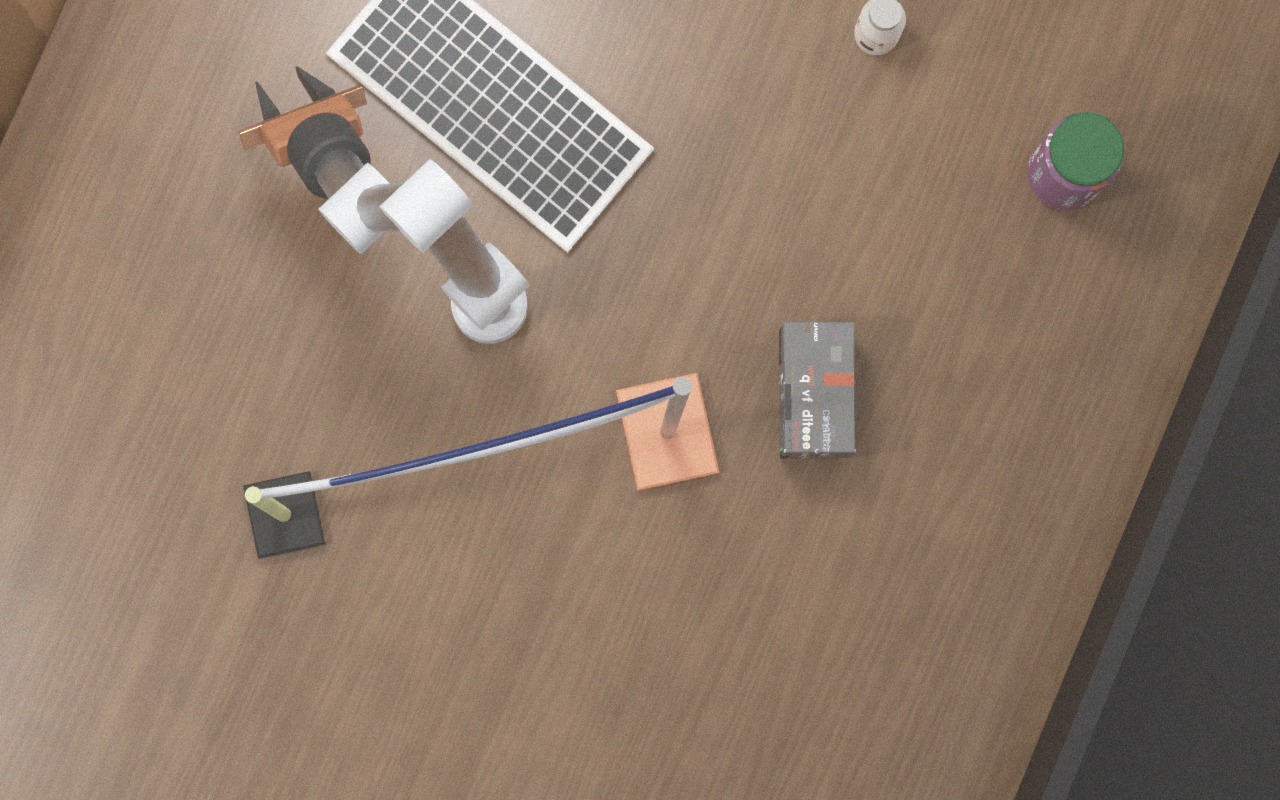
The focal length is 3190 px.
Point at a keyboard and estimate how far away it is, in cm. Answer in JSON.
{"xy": [494, 109], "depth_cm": 305.3}
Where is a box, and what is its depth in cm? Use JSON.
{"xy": [817, 390], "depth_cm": 297.6}
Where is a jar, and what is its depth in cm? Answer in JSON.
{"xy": [1076, 160], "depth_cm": 293.1}
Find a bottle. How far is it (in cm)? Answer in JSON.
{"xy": [879, 26], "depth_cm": 298.8}
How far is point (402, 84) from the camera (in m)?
3.050
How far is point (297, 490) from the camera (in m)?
2.760
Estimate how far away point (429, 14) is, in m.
3.057
